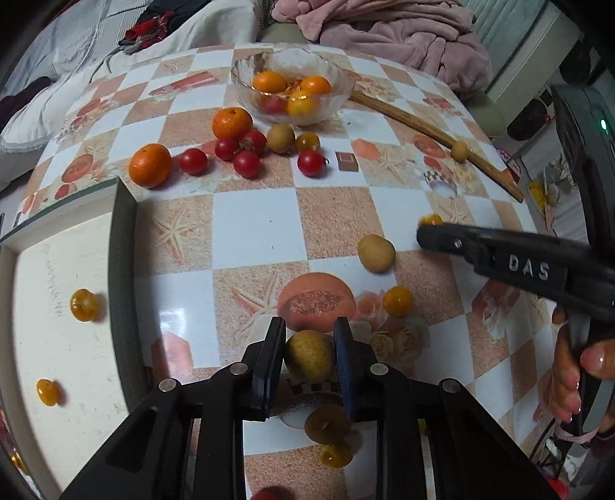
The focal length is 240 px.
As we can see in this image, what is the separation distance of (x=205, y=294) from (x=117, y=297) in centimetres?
6.1

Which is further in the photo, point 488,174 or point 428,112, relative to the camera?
point 428,112

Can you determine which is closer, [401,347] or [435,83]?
[401,347]

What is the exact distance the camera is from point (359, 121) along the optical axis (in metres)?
0.237

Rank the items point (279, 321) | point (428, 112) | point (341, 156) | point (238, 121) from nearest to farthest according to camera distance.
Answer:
point (279, 321), point (238, 121), point (341, 156), point (428, 112)

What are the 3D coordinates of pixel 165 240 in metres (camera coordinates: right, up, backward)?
(-0.106, 0.016, -0.151)

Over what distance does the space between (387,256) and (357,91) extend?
243 mm

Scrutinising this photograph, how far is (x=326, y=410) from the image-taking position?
4.63 inches

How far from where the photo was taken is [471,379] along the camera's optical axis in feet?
0.509

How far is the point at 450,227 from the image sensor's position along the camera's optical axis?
0.440ft

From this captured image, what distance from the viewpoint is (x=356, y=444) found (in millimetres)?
126

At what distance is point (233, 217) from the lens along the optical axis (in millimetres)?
167

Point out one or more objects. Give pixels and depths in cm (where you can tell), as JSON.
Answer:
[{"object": "glass bowl", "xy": [341, 79]}, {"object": "tan longan", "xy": [309, 356], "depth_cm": 10.2}]

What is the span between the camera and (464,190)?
0.768 feet

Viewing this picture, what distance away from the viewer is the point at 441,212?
0.210 meters

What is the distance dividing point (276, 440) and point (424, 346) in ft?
0.415

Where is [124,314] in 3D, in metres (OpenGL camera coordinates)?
(-0.119, -0.033, -0.116)

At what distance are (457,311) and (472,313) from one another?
22 millimetres
